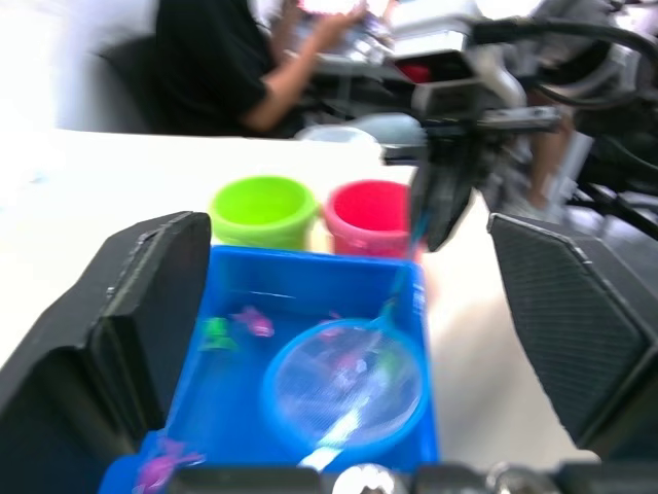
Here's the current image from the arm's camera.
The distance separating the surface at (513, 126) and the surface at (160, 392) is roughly 23.8 cm.
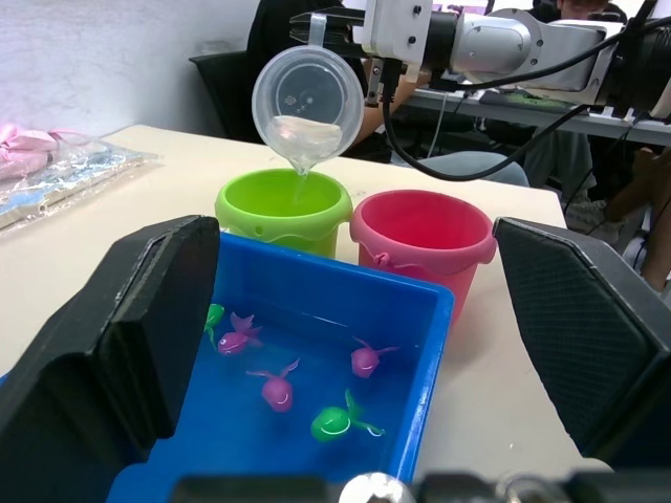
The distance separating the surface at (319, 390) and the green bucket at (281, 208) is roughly 17.5 cm.
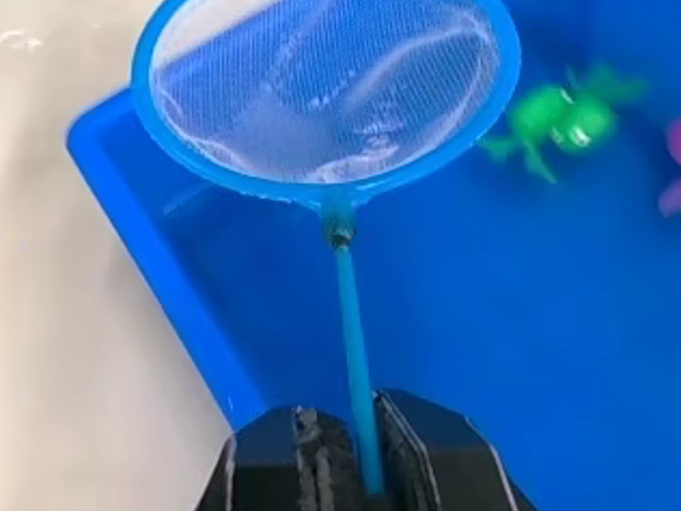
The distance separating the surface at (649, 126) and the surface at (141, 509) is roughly 21.1 cm.
